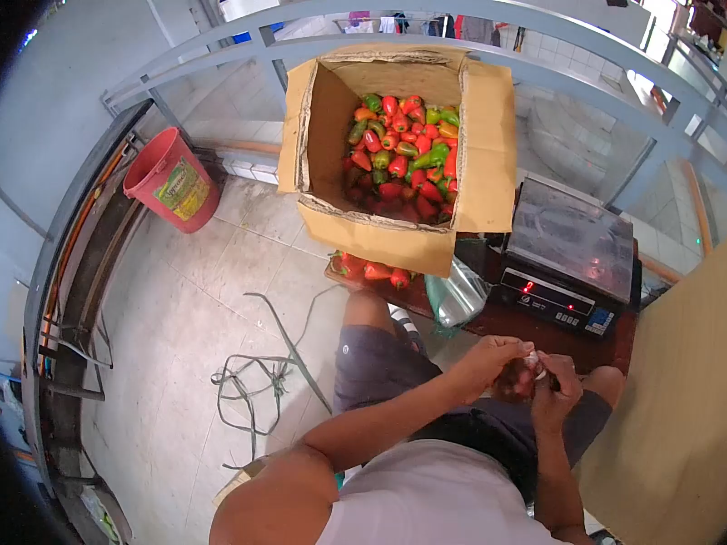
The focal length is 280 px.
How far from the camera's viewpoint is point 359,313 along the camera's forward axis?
58.3 centimetres

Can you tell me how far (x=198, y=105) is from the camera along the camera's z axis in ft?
7.53

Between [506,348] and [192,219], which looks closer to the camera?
[506,348]

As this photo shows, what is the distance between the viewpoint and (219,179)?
177.2cm

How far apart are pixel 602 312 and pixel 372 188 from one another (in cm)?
63.6

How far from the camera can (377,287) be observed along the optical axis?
668mm

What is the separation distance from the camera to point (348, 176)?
0.70 m

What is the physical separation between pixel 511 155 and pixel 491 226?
12.5 cm

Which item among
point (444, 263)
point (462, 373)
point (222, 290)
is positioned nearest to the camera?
point (462, 373)

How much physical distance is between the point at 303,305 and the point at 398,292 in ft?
2.11

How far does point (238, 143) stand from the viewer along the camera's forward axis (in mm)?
1422

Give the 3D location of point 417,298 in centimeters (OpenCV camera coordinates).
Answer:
(12.3, 6.2, 63.8)

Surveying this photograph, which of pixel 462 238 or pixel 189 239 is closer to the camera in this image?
pixel 462 238

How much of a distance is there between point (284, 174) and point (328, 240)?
0.564 feet

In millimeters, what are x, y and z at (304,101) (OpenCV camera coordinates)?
(-129, -339, 477)

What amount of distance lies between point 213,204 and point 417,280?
148.6 centimetres

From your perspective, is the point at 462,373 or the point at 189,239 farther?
the point at 189,239

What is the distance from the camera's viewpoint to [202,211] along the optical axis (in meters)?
1.53

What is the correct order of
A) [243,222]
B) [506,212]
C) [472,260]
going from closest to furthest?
[506,212], [472,260], [243,222]

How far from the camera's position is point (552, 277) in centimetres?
50.8

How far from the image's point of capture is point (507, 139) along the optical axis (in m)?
0.37

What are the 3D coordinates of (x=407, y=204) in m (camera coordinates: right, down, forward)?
(0.104, -0.162, 0.645)

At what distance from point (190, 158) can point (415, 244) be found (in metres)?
1.60
